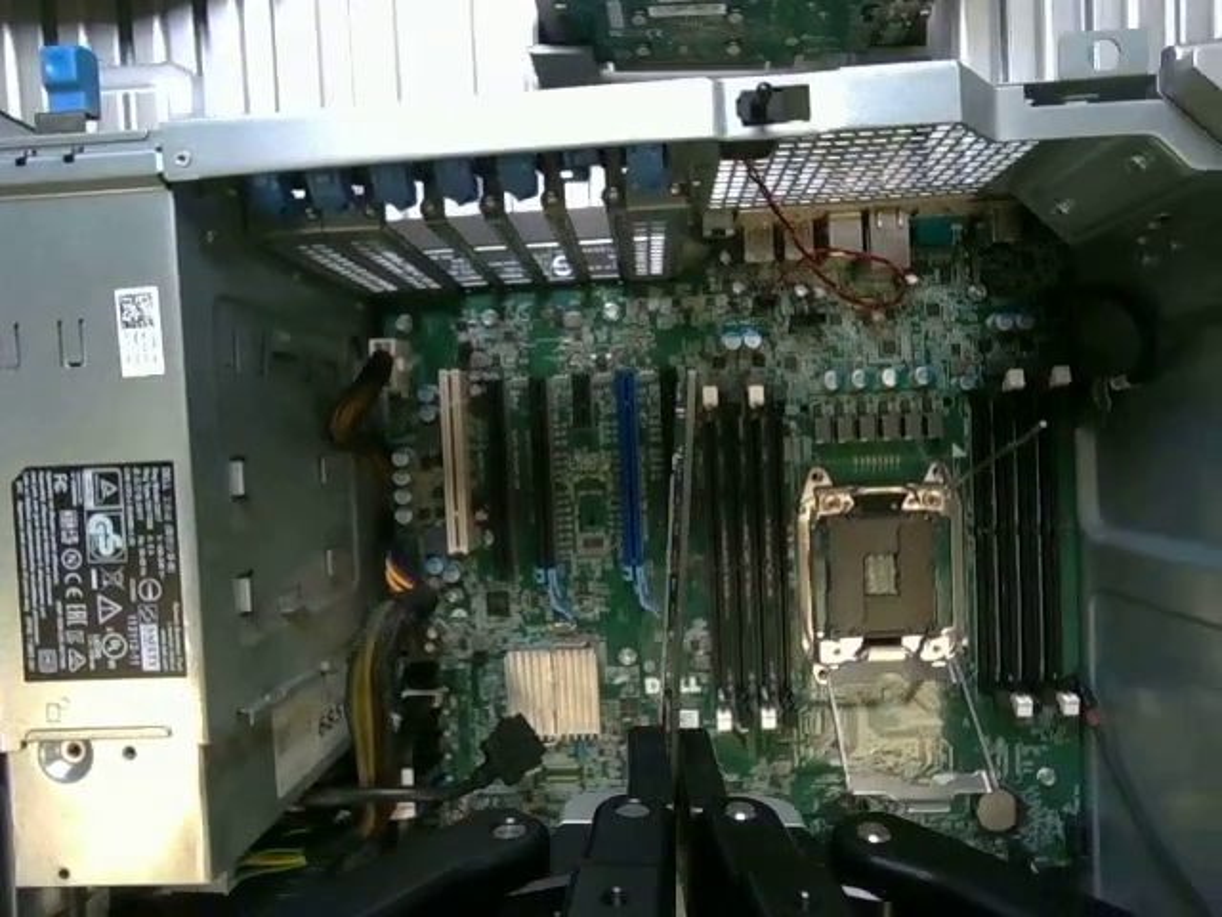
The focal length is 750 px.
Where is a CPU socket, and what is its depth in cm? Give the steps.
Position in the image: (881, 545)
Endpoints: (878, 486), (883, 659)
Apparent span = sqrt((883 - 878)^2 + (659 - 486)^2) = 173 px
Real span: about 8.2 cm
Distance = focal length * real span / apparent span = 750 * 8.2 / 173 = 35.5 cm
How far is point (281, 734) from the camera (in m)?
0.27
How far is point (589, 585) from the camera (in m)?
0.36
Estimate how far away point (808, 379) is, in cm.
35.6
